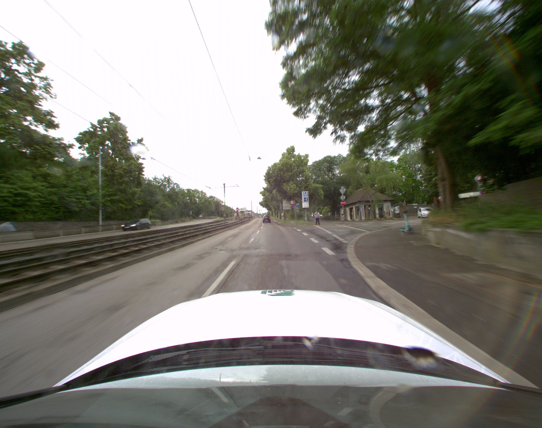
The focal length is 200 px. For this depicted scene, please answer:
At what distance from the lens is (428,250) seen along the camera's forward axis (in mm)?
6804

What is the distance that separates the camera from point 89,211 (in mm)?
24112

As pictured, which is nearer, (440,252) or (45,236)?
(440,252)

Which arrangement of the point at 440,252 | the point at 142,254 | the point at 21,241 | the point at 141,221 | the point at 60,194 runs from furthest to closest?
the point at 141,221 > the point at 60,194 > the point at 21,241 > the point at 142,254 > the point at 440,252

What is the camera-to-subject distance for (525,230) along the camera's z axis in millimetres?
4077

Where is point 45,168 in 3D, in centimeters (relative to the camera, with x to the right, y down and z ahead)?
(-2403, -458, 2121)

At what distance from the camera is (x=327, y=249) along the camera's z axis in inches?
328

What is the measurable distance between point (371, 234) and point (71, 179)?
30.4 meters

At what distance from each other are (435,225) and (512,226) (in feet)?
10.2

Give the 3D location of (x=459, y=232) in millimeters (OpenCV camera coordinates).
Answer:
(5498, 565, 6023)

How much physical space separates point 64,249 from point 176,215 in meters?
56.4

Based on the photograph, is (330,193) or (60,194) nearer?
(60,194)

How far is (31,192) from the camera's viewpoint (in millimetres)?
17513

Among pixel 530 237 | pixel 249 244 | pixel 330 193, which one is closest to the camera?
pixel 530 237

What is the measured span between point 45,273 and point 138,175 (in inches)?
1279

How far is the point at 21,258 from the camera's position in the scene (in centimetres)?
661

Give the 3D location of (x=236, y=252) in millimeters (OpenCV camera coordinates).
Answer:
(-1496, 1539, 7993)

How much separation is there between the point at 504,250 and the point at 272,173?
27862mm

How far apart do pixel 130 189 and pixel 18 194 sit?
18489mm

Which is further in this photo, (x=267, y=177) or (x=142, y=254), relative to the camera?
(x=267, y=177)

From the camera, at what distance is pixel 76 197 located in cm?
2285

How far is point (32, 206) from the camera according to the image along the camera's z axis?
18.0m

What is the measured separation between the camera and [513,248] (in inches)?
170
